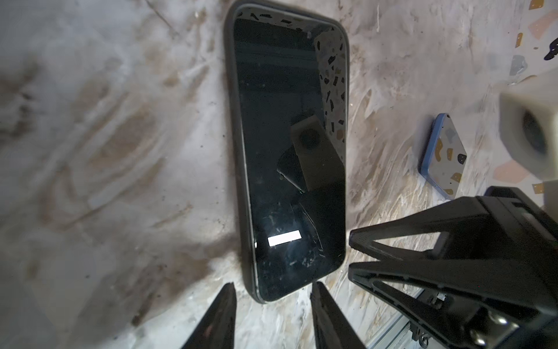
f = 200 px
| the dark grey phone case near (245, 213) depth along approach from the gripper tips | 0.027 m. |
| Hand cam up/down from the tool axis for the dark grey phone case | Up. |
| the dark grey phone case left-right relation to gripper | Left. |
